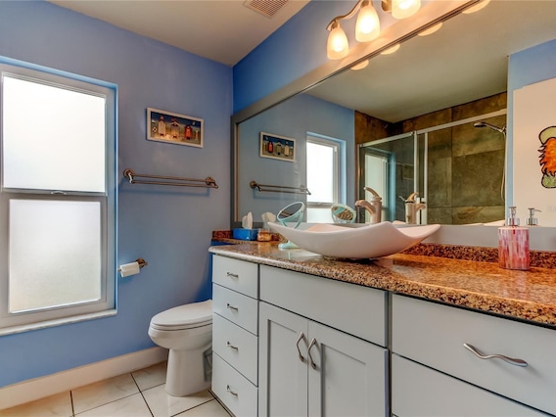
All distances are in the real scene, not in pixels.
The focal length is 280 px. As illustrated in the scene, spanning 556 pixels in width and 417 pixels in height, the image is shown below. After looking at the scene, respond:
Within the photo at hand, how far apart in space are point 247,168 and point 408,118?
1334 millimetres

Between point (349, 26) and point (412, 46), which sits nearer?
point (412, 46)

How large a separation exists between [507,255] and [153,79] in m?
2.30

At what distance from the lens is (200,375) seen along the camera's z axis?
1734mm

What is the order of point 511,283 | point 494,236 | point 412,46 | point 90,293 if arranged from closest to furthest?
1. point 511,283
2. point 494,236
3. point 412,46
4. point 90,293

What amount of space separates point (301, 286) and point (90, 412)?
145 centimetres

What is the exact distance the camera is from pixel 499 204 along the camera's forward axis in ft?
3.44

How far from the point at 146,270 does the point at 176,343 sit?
634mm

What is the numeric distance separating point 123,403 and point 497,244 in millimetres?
2013

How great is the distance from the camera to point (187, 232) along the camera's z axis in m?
2.21

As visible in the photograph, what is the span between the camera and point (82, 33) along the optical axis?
5.93ft

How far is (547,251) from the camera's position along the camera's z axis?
976 mm

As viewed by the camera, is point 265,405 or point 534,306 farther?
point 265,405

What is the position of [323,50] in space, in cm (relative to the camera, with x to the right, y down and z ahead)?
(27, -94, 169)

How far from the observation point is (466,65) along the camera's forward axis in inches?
45.3

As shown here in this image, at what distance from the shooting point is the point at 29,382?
160cm

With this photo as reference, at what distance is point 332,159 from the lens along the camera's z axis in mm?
1719

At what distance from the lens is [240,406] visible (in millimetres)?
1348

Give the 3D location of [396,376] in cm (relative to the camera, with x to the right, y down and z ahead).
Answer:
(31, 44, 76)

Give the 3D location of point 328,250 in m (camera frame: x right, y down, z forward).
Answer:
(0.18, 0.15, 1.03)

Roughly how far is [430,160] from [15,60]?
2.31 m

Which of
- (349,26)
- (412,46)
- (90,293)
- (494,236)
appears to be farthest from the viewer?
(90,293)

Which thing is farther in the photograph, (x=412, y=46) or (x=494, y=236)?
(x=412, y=46)
